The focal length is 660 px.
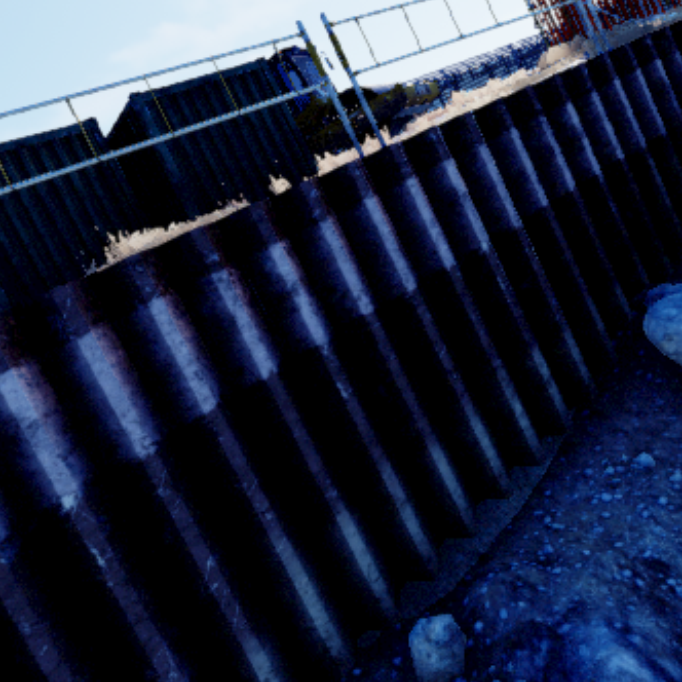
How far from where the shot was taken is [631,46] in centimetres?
773

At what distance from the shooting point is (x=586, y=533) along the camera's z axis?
5399mm

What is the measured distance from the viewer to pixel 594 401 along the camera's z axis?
671 cm

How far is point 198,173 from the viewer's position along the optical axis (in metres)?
10.4

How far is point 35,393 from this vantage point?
4.42 metres

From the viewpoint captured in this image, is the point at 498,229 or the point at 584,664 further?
the point at 498,229

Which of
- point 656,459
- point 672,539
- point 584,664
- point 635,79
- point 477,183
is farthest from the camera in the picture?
point 635,79

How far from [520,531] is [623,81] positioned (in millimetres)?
5527

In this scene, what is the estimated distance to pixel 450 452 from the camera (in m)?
6.02

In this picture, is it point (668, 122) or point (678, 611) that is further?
point (668, 122)

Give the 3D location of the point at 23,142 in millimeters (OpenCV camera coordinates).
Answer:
(-4593, -2955, 9742)

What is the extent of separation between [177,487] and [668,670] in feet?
11.1

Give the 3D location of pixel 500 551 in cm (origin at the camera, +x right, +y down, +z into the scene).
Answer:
(135, 171, 565)

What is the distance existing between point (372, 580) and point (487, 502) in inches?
53.3

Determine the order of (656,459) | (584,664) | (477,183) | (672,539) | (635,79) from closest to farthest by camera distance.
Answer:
(584,664)
(672,539)
(656,459)
(477,183)
(635,79)

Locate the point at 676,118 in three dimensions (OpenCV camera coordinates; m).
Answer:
(4.37, -2.90, 7.88)

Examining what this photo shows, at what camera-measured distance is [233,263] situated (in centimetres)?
512

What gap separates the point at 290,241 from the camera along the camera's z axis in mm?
5384

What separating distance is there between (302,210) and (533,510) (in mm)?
3304

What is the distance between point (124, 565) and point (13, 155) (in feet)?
24.2

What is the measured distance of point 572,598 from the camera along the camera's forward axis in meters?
4.87

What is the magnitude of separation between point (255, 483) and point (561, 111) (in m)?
5.07

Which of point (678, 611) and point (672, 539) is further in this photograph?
point (672, 539)
